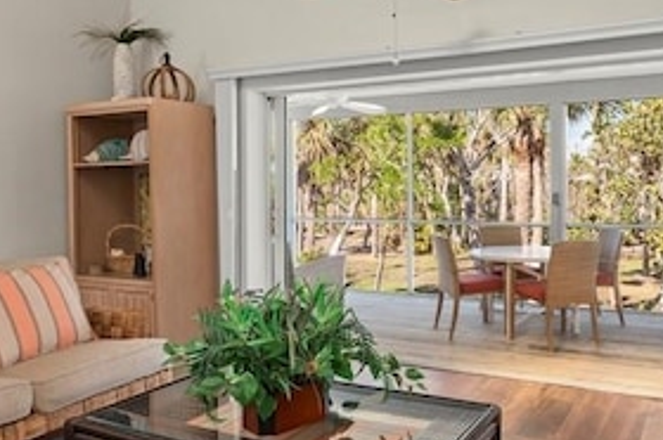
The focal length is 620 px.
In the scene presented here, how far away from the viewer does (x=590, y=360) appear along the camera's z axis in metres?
4.10

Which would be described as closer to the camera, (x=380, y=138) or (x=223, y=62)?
(x=223, y=62)

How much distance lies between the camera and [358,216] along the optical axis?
22.2 feet

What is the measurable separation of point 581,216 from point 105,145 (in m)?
3.85

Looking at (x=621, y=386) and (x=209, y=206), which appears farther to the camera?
(x=209, y=206)

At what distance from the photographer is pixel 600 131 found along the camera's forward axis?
5.30m

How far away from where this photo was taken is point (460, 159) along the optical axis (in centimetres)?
620

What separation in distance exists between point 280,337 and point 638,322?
13.9 feet

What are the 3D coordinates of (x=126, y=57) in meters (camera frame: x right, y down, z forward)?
(-1.31, -1.09, 4.44)

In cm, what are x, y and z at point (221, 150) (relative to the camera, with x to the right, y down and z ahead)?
(-72, -50, 454)

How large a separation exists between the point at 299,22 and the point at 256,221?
4.69 feet

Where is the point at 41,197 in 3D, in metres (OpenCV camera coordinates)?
(-1.85, -0.17, 4.58)

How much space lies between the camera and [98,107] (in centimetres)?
431

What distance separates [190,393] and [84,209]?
299cm

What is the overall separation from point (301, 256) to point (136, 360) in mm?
3414

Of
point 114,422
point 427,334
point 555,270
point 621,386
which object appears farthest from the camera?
point 427,334

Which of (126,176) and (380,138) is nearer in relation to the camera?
(126,176)

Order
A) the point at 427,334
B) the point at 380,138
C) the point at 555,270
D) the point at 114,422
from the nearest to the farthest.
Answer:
the point at 114,422, the point at 555,270, the point at 427,334, the point at 380,138

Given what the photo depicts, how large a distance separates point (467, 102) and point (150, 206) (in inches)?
122

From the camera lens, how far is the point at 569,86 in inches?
209

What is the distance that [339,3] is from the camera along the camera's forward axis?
3982 millimetres

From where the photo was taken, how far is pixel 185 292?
14.5ft

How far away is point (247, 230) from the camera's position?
4.60 meters
